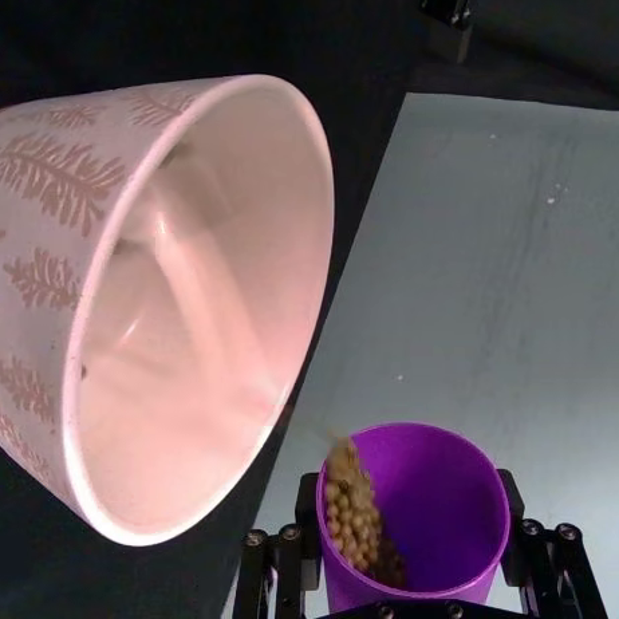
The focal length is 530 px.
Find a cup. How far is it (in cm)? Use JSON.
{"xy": [135, 233], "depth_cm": 19.6}
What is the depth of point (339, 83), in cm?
37.7
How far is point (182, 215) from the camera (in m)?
0.21
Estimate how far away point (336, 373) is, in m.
0.77
